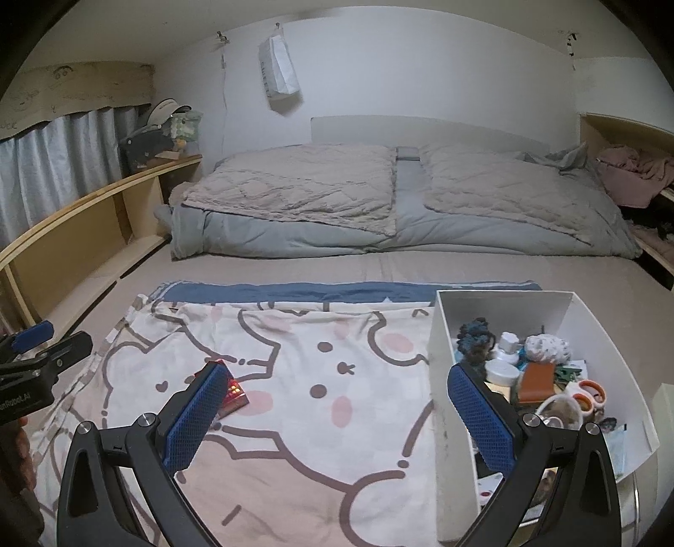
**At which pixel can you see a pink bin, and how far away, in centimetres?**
No pink bin visible.

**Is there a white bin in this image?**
Yes.

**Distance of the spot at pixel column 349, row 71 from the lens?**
About 77.9 cm.

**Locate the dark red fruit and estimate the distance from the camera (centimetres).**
No dark red fruit in this image.

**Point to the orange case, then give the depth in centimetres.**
column 536, row 381, 22.9 cm

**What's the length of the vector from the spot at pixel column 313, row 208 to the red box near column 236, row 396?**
About 56.2 cm.

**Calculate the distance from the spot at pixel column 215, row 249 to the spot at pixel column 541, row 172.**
About 122.4 cm.

